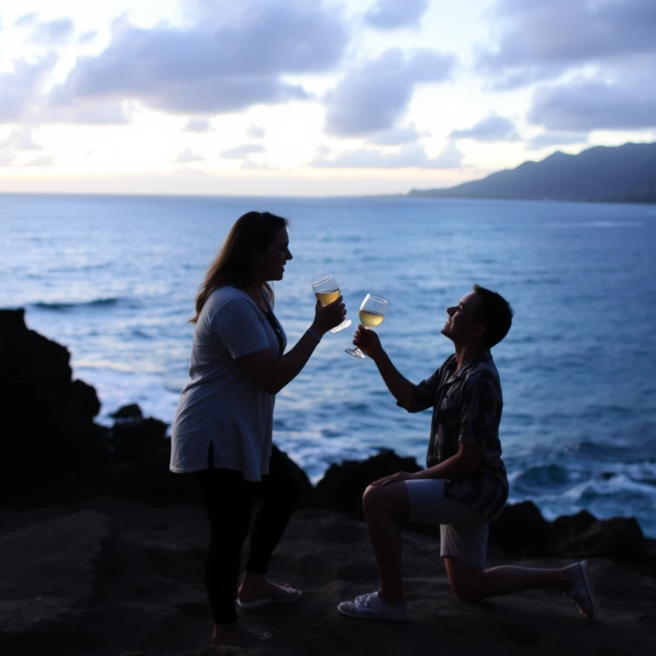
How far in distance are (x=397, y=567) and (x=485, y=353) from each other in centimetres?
123

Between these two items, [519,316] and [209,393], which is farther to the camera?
[519,316]

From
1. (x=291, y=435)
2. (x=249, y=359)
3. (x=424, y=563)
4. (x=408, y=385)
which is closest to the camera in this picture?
(x=249, y=359)

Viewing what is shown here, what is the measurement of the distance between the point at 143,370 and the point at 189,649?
18171mm

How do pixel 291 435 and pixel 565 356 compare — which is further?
pixel 565 356

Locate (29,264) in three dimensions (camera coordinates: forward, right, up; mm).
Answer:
(51468, -19173, 4076)

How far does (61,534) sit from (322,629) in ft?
8.00

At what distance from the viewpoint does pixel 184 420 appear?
4.03 meters

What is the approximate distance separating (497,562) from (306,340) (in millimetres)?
3875

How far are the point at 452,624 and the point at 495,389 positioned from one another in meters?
1.27

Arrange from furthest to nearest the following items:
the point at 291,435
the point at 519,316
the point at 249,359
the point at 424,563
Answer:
the point at 519,316 > the point at 291,435 > the point at 424,563 > the point at 249,359

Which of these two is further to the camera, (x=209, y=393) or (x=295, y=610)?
(x=295, y=610)

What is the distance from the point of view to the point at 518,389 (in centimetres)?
2037

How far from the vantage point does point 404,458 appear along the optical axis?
9294 mm

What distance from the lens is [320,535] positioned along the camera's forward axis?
711 centimetres

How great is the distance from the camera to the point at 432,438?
14.6ft

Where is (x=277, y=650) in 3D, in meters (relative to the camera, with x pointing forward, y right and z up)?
(4.06, -0.25, -1.61)

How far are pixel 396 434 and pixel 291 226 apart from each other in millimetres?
12056

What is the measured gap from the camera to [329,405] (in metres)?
18.2

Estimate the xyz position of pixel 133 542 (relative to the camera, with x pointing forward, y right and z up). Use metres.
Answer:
(6.16, -1.48, -1.64)

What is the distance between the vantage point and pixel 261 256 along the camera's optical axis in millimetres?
4078

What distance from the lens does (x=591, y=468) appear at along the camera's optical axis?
13.7 meters

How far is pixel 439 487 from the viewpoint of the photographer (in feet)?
13.8
